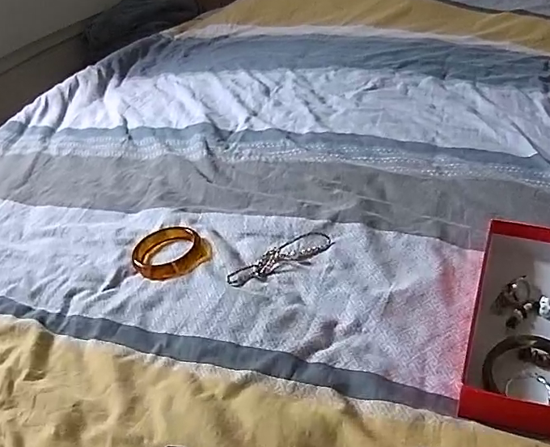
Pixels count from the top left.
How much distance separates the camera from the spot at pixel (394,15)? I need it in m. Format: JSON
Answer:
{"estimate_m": 1.34}
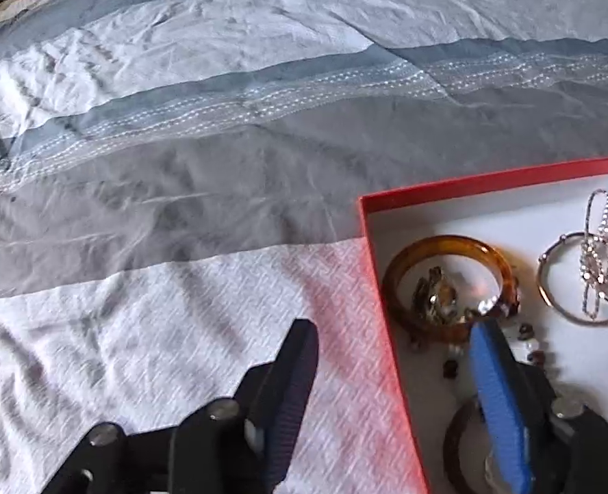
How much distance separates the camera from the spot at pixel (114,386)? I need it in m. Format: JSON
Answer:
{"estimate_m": 0.23}
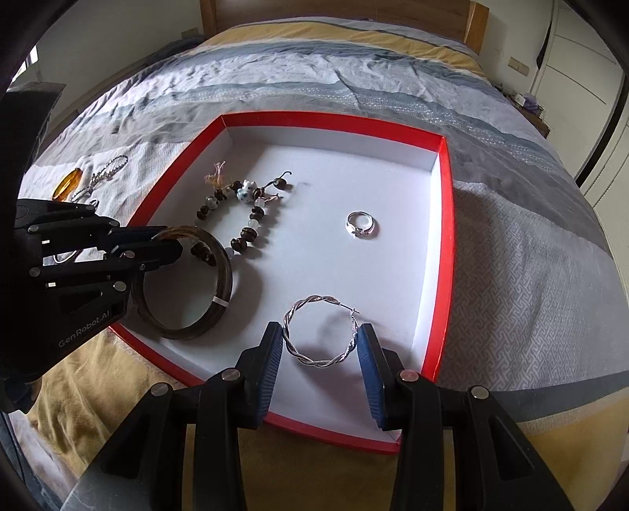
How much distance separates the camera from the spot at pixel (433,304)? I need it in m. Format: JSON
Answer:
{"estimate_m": 0.11}
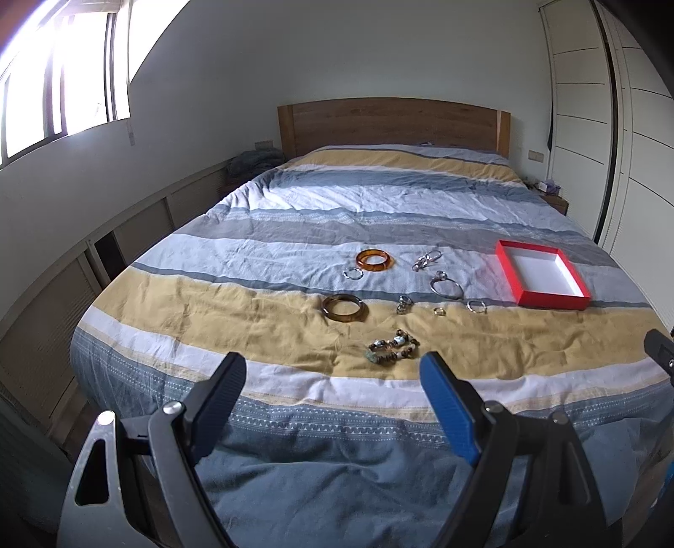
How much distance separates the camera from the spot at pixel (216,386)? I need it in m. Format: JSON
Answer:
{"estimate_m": 0.08}
